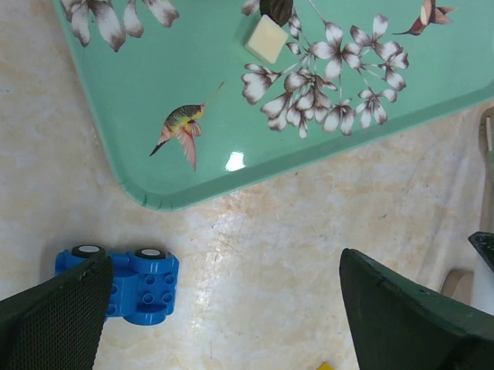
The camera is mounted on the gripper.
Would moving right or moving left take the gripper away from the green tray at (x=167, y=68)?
Right
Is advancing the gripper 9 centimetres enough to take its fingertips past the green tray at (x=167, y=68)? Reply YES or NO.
NO
